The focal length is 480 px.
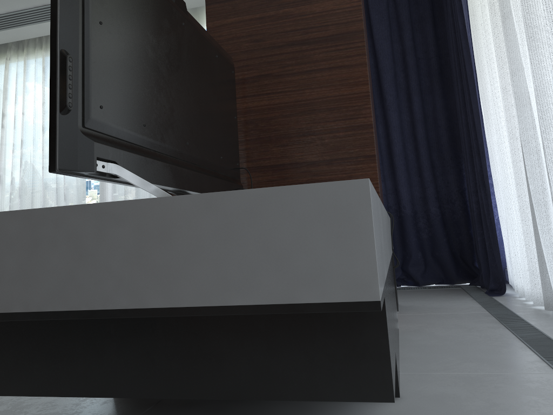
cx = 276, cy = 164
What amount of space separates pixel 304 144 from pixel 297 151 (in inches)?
1.9

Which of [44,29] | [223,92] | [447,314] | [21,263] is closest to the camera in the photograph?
[21,263]

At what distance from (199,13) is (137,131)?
339cm

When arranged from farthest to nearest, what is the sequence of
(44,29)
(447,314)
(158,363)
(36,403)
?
(44,29)
(447,314)
(36,403)
(158,363)

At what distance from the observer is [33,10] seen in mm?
4225

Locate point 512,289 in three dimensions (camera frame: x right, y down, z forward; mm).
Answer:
(1530, 811, 3096)

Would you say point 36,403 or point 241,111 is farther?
point 241,111

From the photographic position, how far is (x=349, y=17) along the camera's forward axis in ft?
7.49

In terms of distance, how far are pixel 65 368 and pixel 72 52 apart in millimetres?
694

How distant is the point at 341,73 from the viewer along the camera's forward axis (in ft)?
7.39

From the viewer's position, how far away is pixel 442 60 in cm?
381

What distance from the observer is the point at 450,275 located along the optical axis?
3535 millimetres

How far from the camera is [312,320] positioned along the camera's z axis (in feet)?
2.99

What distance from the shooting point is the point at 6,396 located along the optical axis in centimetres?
144

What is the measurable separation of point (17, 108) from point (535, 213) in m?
4.70

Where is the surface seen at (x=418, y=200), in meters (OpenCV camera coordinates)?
(1.11, 0.28, 3.74)

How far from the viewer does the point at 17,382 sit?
1.05 m

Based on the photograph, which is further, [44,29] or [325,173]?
[44,29]

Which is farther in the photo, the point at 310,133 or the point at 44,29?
the point at 44,29

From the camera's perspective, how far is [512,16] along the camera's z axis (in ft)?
7.70

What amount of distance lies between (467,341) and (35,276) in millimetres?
1527

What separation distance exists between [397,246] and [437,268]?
1.09ft

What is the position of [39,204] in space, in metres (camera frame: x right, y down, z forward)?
(-2.31, 0.38, 4.63)
